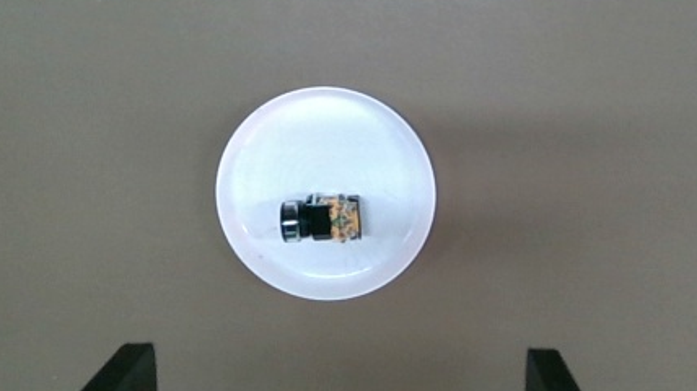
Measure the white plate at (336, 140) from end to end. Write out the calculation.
Actual size ≈ 18.6 cm
Endpoints: (217, 193), (435, 193)
Size in the image = 435 - 217 = 218 px
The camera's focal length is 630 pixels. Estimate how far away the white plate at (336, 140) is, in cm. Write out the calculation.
Distance = focal length * actual size / size in the image = 630 * 18.6 / 218 = 53.8 cm
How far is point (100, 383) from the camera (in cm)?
12.9
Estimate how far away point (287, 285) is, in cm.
54.8
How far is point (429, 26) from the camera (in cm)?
52.7
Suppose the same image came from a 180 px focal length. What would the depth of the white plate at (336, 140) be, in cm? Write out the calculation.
Distance = focal length * actual size / size in the image = 180 * 18.6 / 218 = 15.4 cm
